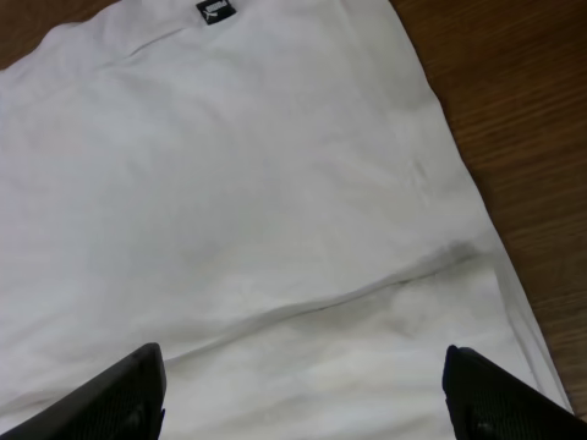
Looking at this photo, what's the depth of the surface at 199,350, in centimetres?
22.0 cm
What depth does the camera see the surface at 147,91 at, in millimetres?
228 mm
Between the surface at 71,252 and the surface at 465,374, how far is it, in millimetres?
231 mm
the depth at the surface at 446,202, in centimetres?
18.7 cm
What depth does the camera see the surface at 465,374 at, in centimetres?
8.3 cm
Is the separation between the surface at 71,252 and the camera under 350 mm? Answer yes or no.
Yes
